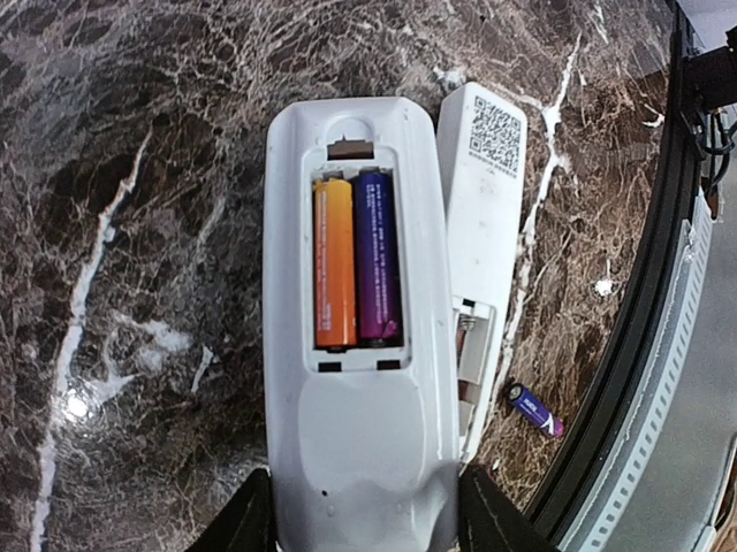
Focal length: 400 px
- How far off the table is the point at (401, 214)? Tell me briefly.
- It's 4.5 cm up.
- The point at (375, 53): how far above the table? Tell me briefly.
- Its height is 0.0 cm.
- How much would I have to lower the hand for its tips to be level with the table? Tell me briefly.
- The drop is 4.6 cm.
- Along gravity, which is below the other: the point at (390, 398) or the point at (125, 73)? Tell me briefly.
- The point at (125, 73) is lower.
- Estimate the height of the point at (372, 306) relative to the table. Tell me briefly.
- It's 4.4 cm up.
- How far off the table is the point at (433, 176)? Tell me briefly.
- It's 4.5 cm up.
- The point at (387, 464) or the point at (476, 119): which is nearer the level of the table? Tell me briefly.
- The point at (476, 119) is lower.
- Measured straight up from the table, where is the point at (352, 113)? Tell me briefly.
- It's 3.9 cm up.
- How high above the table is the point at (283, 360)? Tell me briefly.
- It's 4.0 cm up.
